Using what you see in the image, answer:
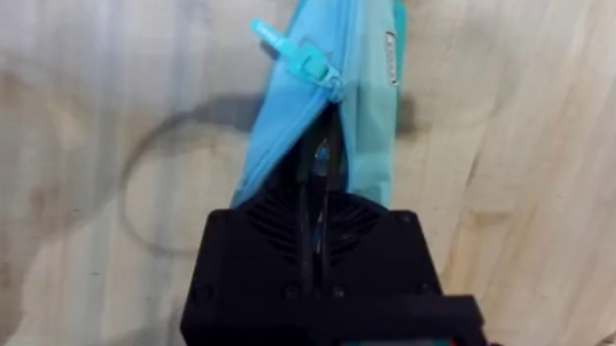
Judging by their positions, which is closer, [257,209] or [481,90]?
[257,209]

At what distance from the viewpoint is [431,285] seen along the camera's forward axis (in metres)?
0.130

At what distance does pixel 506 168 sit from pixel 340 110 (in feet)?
0.613

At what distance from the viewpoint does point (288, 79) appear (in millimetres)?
193

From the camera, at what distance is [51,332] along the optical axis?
0.309 m

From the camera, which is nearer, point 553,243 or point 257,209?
point 257,209

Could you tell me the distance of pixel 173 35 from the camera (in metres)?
0.257

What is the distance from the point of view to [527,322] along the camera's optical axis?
13.17 inches

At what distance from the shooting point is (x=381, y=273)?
13.2 cm

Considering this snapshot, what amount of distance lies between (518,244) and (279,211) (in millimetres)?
251

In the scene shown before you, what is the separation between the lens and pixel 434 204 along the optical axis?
0.299 meters

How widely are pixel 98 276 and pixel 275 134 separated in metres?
0.220

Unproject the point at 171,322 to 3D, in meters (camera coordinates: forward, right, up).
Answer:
(0.313, -0.119, -0.130)

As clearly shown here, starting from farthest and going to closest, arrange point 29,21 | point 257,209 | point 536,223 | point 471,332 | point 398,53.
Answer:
point 536,223
point 29,21
point 398,53
point 257,209
point 471,332

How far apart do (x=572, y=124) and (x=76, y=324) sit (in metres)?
0.448

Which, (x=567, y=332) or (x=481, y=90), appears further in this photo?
(x=567, y=332)

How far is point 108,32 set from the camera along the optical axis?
10.01 inches

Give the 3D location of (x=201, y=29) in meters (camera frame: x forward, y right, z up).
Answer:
(0.257, -0.077, 0.104)

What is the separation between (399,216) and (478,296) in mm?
217

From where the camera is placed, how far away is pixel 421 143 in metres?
0.286

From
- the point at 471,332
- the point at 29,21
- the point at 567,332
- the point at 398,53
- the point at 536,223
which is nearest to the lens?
the point at 471,332

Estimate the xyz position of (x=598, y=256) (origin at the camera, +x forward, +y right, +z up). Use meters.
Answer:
(0.321, 0.264, -0.076)

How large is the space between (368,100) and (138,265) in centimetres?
23.4
